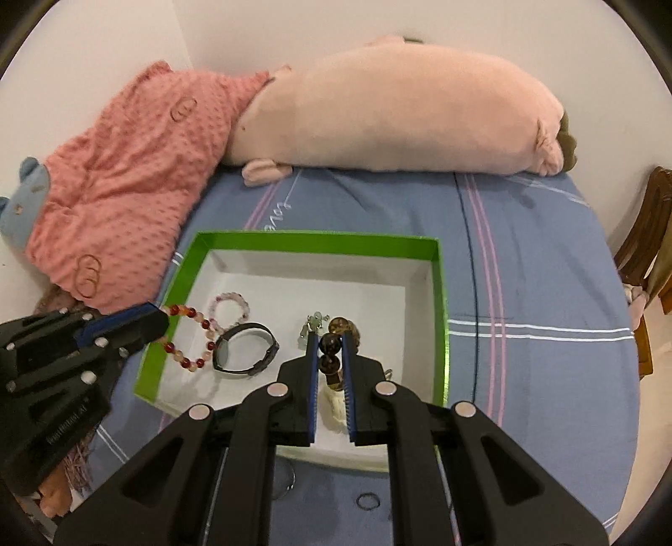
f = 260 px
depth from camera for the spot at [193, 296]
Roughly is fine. around 29 centimetres
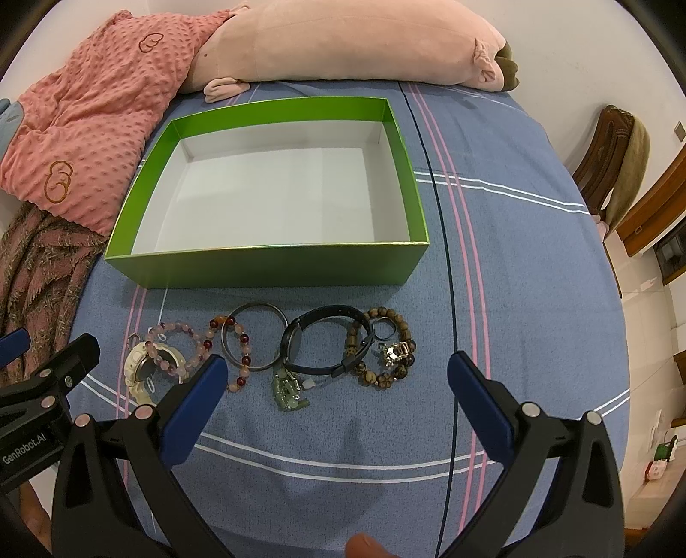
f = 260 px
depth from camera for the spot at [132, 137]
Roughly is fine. around 28 centimetres
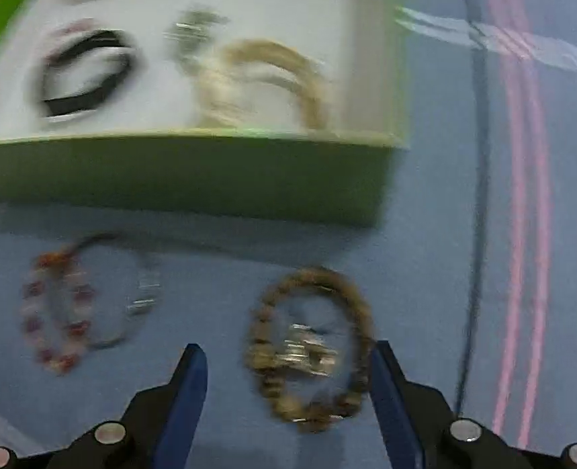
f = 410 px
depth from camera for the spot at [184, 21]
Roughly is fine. around 25 centimetres
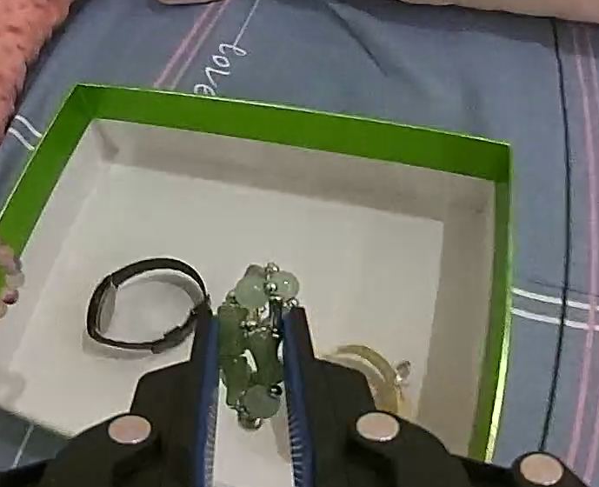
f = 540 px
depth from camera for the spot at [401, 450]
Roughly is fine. around 8 centimetres
